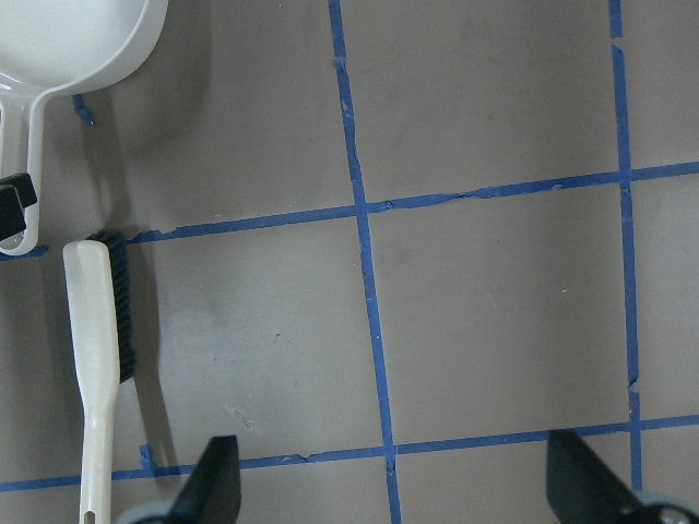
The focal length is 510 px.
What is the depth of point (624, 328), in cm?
47.2
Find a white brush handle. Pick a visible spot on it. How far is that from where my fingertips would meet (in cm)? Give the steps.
Where the fingertips would meet: at (389, 444), depth ≈ 16.0 cm
White brush handle: at (85, 257), depth ≈ 42.8 cm
Ahead = object depth − fingertip depth = 42.8 − 16.0 = 26.8 cm
Right of the fingertips ≈ -23.6 cm
Down from the fingertips ≈ -6.2 cm
Straight-line distance = √(ahead² + right² + down²) = √(26.8² + (-23.6)² + (-6.2)²) = 36.2 cm
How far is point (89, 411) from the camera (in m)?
0.444
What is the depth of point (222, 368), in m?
0.496
